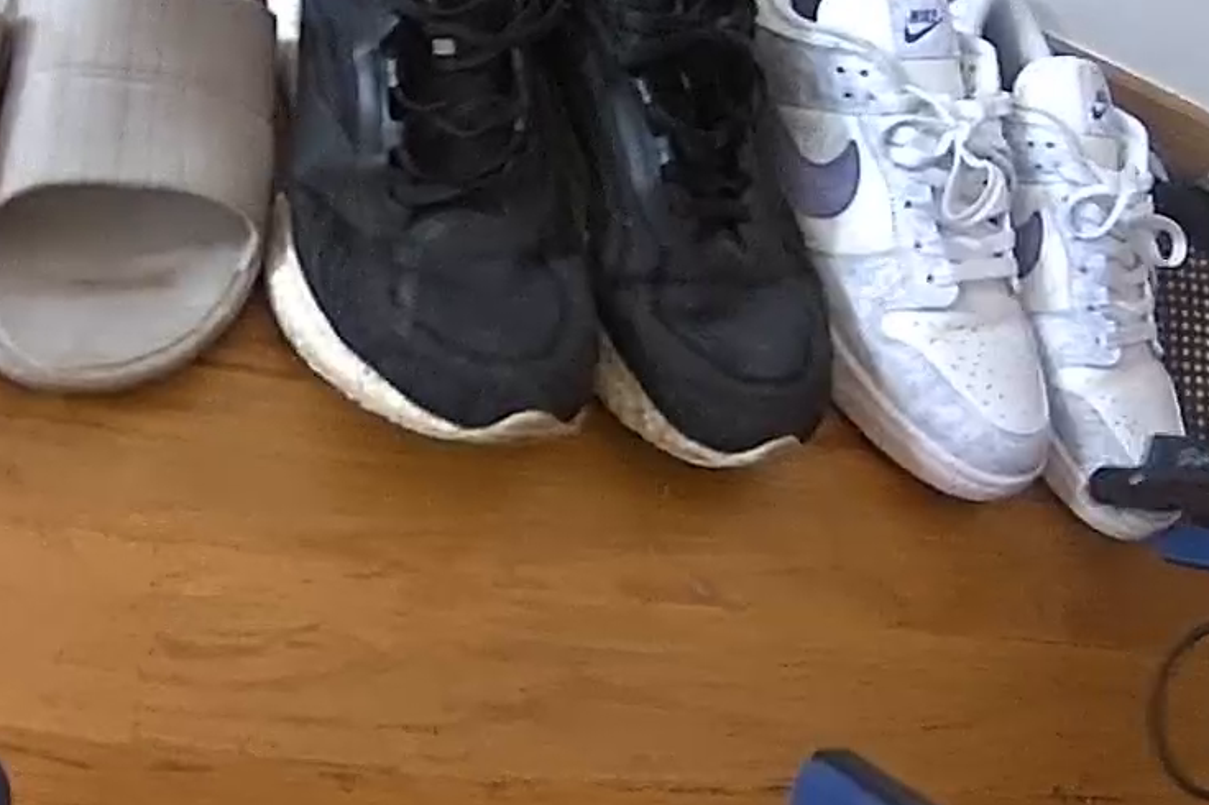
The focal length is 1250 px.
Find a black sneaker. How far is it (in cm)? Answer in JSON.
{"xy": [427, 276], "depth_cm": 39.0}
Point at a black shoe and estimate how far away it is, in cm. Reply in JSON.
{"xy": [712, 306], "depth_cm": 42.5}
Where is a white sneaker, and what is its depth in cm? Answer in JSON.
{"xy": [894, 158], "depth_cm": 43.9}
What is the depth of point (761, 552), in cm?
44.5
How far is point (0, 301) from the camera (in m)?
0.38
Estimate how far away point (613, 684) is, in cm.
40.6
